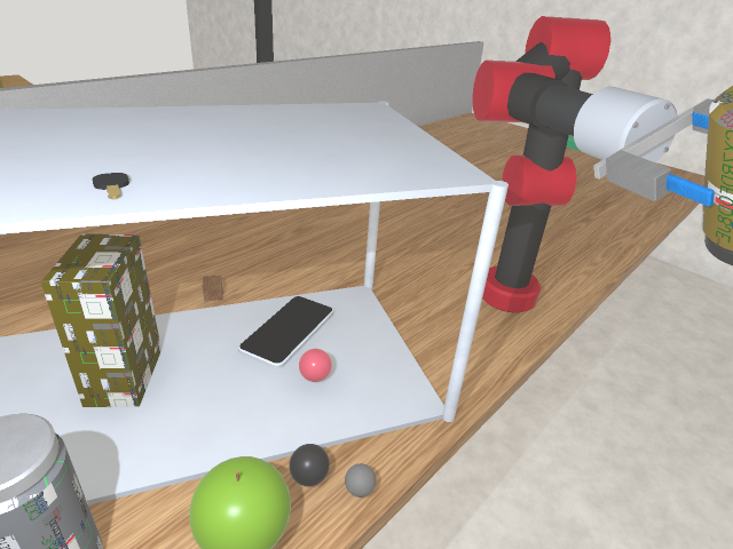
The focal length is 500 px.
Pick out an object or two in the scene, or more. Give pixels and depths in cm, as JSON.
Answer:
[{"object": "box", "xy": [104, 318], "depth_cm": 49.1}, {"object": "key", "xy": [111, 183], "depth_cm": 36.8}, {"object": "phone", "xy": [285, 332], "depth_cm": 67.1}, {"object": "ball", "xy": [315, 365], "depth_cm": 58.5}]

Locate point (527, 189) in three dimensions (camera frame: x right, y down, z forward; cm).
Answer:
(21.4, -11.3, 66.6)

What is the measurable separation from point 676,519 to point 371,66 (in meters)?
1.384

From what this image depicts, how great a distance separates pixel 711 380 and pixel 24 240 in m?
1.954

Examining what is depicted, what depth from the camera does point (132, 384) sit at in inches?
21.24

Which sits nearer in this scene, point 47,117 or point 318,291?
point 47,117

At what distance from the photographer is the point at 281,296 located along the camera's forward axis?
2.512 feet

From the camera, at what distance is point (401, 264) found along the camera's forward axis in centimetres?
87.0

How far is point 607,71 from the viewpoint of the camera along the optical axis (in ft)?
7.404

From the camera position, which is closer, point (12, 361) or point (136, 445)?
point (136, 445)

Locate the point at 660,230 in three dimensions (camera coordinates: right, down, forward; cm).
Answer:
(62.2, -9.3, 106.1)

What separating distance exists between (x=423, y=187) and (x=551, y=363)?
1.445 m

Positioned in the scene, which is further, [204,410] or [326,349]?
[326,349]

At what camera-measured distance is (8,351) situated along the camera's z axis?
61.7 cm

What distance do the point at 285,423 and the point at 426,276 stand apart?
38.5 cm

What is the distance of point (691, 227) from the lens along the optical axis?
7.290 ft

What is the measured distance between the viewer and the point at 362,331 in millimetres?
697

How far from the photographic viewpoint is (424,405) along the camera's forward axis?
58.8cm
